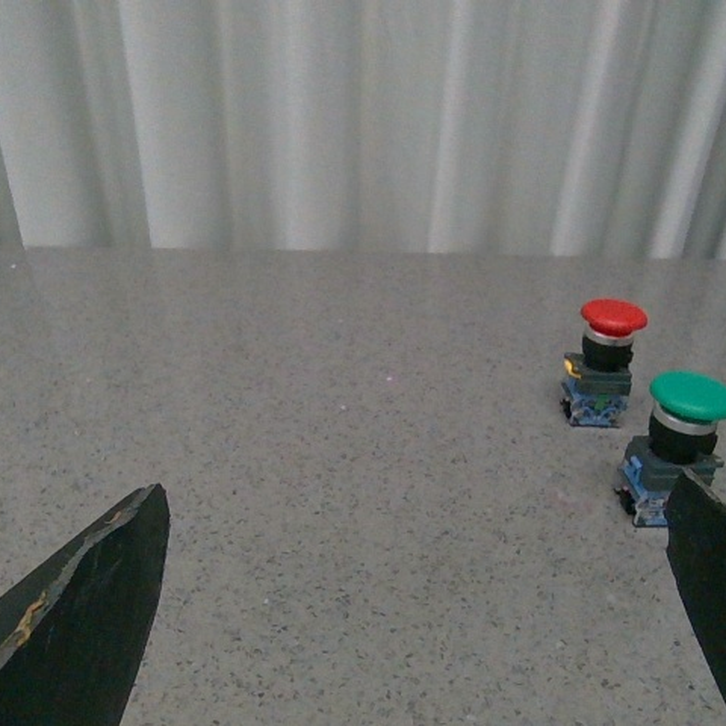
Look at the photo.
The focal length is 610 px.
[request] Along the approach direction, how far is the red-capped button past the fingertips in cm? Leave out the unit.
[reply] 24.6
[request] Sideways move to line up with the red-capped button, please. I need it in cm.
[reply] 14.8 right
